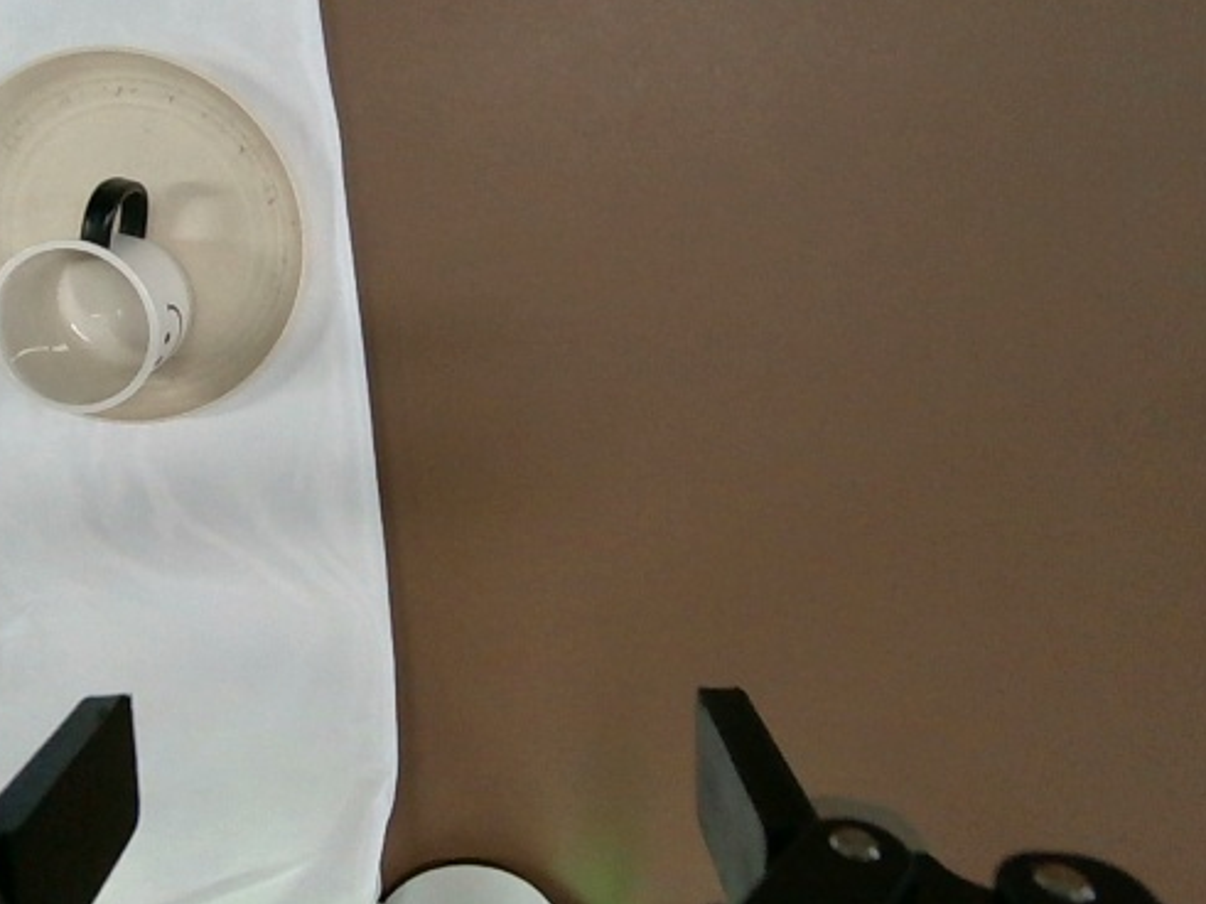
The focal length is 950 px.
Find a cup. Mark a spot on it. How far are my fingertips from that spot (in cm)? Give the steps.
Where the fingertips would meet: pixel (417, 708), depth ≈ 16.4 cm
Cup: pixel (84, 315), depth ≈ 59.6 cm
Ahead = object depth - fingertip depth = 59.6 - 16.4 = 43.2 cm
Right of the fingertips ≈ -23.8 cm
Down from the fingertips ≈ -8.9 cm
Straight-line distance = sqrt(ahead^2 + right^2 + down^2) = sqrt(43.2^2 + (-23.8)^2 + (-8.9)^2) = 50.1 cm
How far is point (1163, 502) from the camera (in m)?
0.625
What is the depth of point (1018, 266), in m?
0.594
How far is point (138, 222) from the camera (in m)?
0.574
